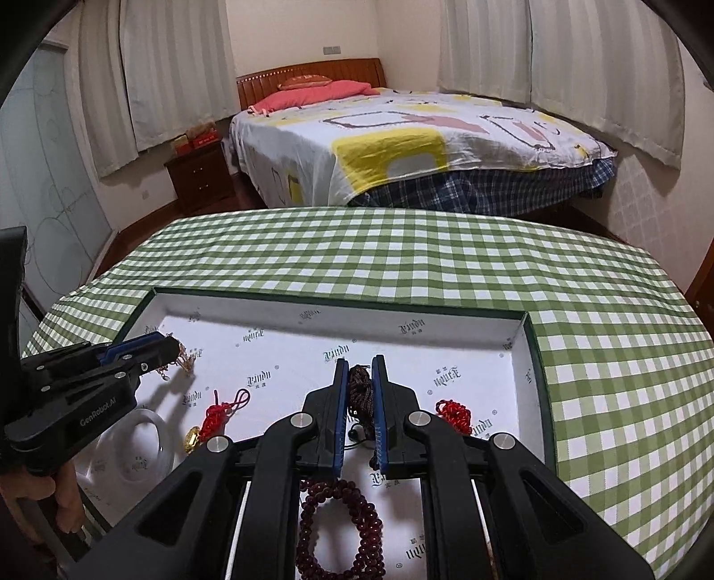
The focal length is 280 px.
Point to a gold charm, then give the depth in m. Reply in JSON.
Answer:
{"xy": [210, 424], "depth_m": 0.144}

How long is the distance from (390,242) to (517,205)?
0.558 meters

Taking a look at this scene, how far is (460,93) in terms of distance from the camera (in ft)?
4.593

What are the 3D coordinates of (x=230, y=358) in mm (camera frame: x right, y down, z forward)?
(-102, 47, 194)

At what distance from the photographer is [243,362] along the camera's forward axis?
191 millimetres

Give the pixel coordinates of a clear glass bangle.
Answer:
(143, 442)

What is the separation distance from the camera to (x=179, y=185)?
5.210 ft

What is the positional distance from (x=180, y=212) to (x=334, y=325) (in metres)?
2.266

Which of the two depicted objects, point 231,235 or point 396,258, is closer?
point 396,258

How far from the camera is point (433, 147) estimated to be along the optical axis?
0.428 metres

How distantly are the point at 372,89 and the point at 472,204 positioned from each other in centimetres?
182.5

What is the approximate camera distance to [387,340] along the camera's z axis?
192 millimetres

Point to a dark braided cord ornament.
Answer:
(359, 393)

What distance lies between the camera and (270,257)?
32.1cm

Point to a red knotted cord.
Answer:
(455,415)

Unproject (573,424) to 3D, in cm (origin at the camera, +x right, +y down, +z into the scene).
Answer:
(14.1, 8.4, 12.6)

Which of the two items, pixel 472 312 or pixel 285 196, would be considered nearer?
pixel 472 312

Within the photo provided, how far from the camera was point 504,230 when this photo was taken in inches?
12.50

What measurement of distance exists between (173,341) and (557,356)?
0.932 ft

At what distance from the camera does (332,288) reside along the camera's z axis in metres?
0.253

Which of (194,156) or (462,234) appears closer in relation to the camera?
(462,234)
